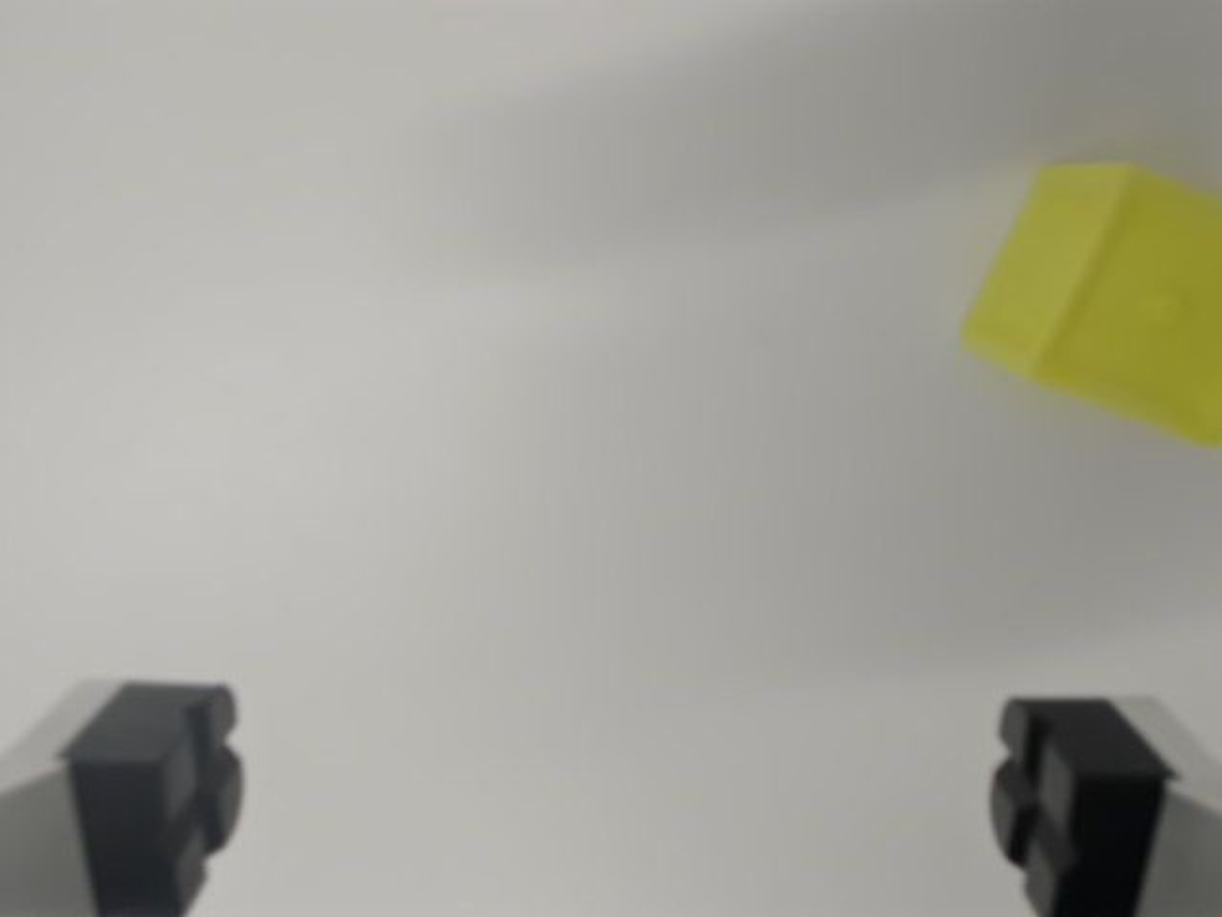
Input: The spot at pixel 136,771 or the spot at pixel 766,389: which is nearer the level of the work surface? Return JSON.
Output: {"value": "spot at pixel 766,389"}
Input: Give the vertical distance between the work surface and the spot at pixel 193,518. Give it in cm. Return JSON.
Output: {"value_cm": 0.0}
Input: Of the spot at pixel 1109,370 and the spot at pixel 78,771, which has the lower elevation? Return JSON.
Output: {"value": "spot at pixel 1109,370"}
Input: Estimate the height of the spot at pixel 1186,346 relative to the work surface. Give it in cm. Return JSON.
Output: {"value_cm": 5.2}
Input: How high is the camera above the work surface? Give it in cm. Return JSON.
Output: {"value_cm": 29.1}
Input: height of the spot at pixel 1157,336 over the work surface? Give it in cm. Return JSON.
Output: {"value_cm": 5.2}
